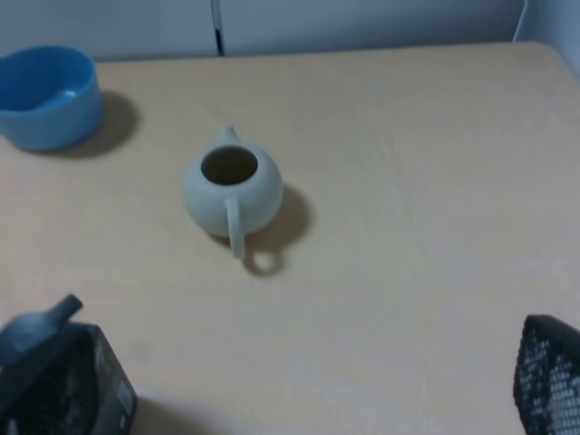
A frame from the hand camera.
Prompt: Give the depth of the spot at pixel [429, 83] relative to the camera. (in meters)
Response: 0.627 m

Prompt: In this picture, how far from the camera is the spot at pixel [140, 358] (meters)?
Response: 0.413 m

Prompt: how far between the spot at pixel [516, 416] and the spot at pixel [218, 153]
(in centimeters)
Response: 30.3 cm

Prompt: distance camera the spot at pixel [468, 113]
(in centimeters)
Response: 59.2 cm

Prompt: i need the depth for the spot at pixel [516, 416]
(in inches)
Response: 15.1 in

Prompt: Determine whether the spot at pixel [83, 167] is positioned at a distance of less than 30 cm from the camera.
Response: no

